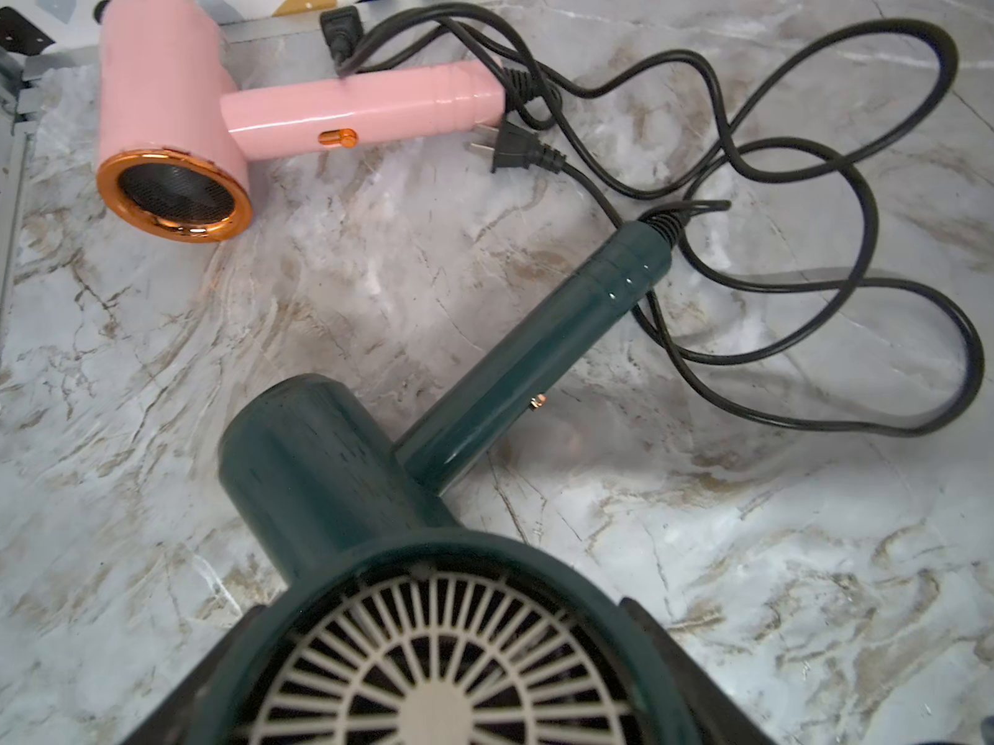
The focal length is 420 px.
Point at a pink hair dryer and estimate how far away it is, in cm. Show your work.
Pixel: (164, 111)
Edge pixels: (100, 119), (488, 127)
Apparent size = √((488 − 100)² + (127 − 119)²) = 388 px
Physical size ≈ 21.1 cm
Distance = focal length × physical size ÷ apparent size = 420 × 21.1 ÷ 388 = 22.8 cm
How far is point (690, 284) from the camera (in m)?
0.238
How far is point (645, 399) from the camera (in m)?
0.229
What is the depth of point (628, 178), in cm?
25.5
